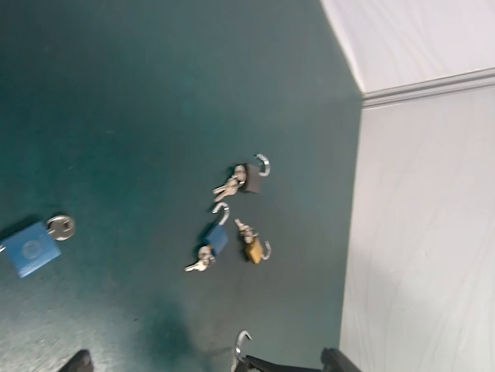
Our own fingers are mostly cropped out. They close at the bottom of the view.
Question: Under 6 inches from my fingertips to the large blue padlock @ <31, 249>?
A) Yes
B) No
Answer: A)

